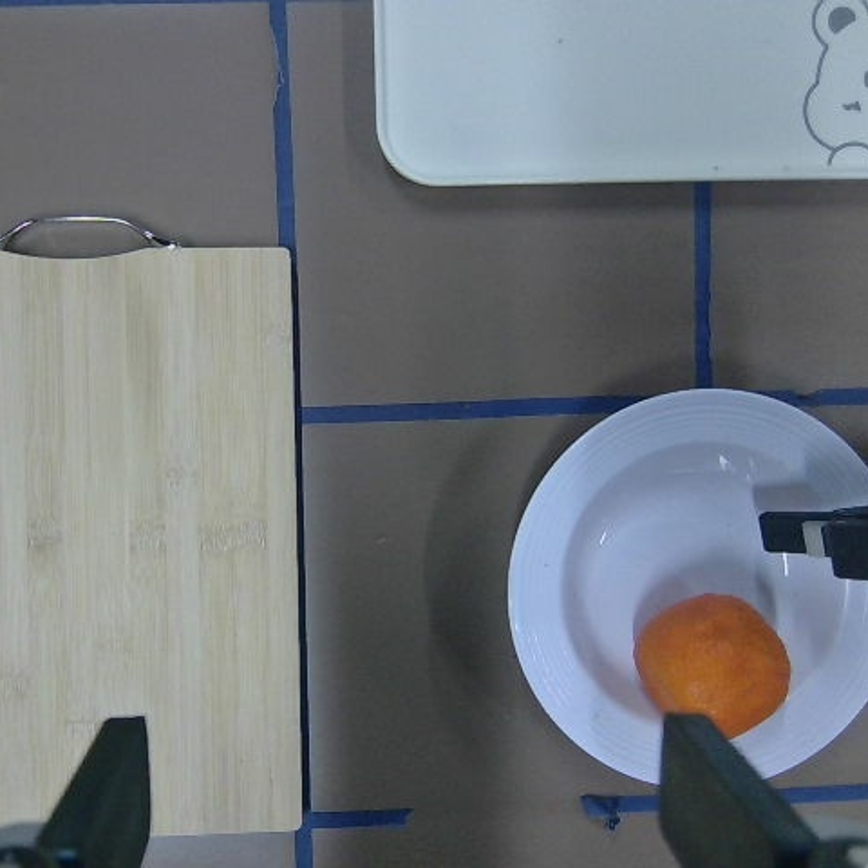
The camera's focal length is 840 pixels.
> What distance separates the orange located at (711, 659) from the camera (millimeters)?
429 mm
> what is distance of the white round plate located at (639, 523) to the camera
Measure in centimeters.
48.5 cm
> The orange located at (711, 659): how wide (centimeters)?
7.2 cm
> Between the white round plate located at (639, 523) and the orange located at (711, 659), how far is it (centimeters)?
8.7 cm
